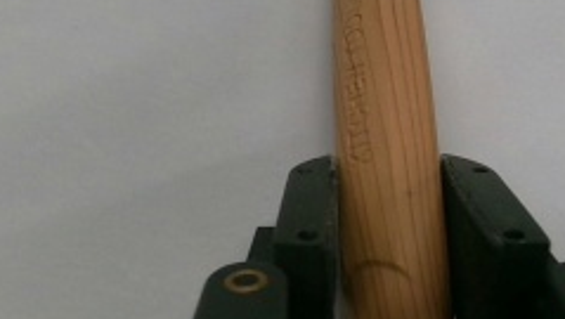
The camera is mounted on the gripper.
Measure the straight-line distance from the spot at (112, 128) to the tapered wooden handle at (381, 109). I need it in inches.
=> about 2.5 in
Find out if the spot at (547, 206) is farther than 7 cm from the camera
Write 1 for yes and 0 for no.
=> 1
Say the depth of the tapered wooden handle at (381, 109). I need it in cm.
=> about 9.2 cm
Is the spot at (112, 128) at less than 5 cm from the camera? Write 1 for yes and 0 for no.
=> 0
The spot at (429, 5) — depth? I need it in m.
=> about 0.130 m
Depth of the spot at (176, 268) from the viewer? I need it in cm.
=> about 11.2 cm
